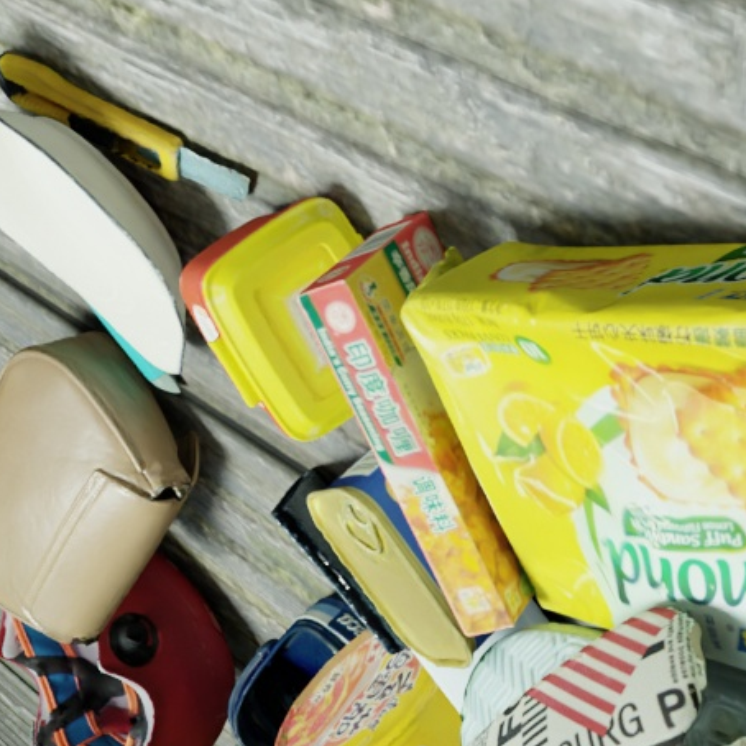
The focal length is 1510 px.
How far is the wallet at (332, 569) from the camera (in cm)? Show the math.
Edge pixels: (320, 465), (393, 652)
Actual size ≈ 10.8 cm
Apparent size = sqrt((393 - 320)^2 + (652 - 465)^2) = 201 px
Distance = focal length * actual size / apparent size = 1510 * 10.8 / 201 = 81.1 cm
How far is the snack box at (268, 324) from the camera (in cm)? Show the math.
Edge pixels: (302, 199), (302, 441)
Actual size ≈ 10.8 cm
Apparent size = 441 - 199 = 242 px
Distance = focal length * actual size / apparent size = 1510 * 10.8 / 242 = 67.4 cm
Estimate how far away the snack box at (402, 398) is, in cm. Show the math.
Edge pixels: (354, 248), (522, 614)
Actual size ≈ 16.3 cm
Apparent size = sqrt((522 - 354)^2 + (614 - 248)^2) = 403 px
Distance = focal length * actual size / apparent size = 1510 * 16.3 / 403 = 61.1 cm
